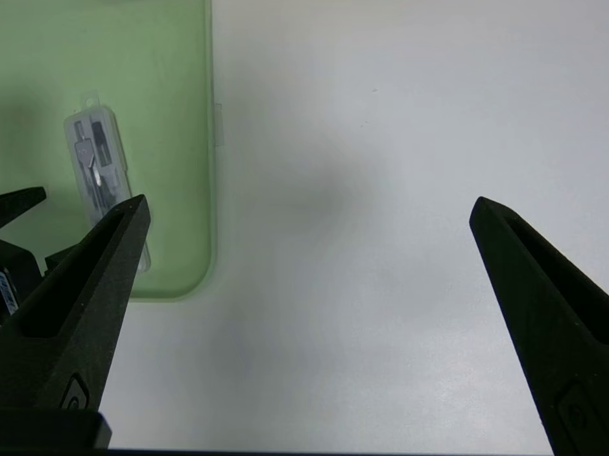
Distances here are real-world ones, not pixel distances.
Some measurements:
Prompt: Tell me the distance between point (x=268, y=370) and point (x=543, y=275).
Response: 9.1 inches

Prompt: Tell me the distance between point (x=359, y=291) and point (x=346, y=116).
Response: 4.7 inches

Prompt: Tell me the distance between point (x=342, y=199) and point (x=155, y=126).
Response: 5.8 inches

